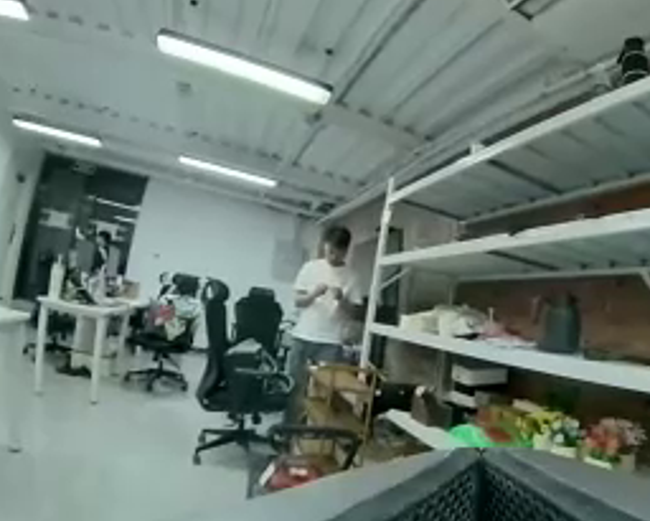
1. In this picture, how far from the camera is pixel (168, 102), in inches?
165 inches
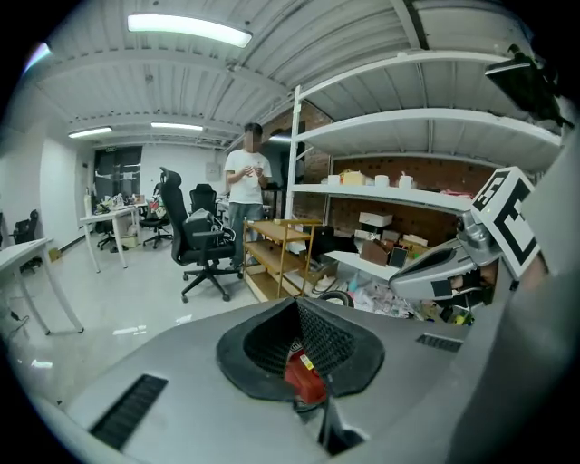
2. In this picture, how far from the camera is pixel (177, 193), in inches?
39 inches
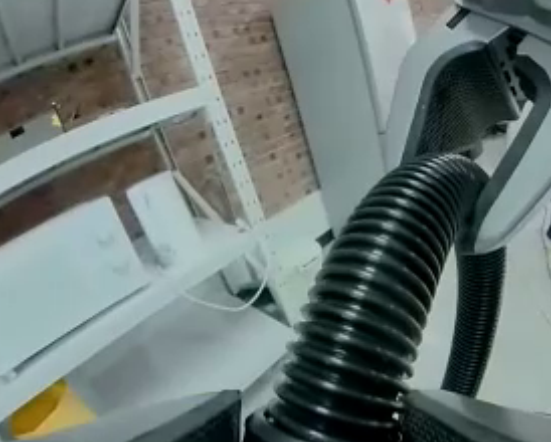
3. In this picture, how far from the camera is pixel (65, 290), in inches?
25 inches
